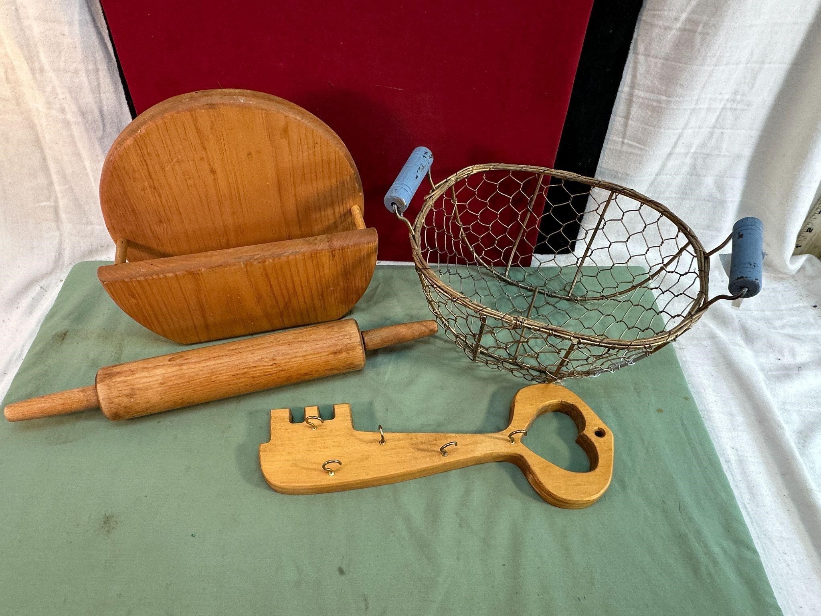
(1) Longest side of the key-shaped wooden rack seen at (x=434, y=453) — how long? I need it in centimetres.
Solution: 30.9 centimetres
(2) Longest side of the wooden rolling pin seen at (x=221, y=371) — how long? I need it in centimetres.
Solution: 39.8 centimetres
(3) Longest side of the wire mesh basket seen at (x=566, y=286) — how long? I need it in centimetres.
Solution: 42.4 centimetres
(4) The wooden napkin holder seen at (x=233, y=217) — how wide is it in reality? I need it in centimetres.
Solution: 26.0 centimetres
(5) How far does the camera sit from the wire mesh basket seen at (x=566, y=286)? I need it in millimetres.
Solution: 839 millimetres
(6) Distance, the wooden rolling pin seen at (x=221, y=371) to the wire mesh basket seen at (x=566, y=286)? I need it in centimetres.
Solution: 39.7 centimetres
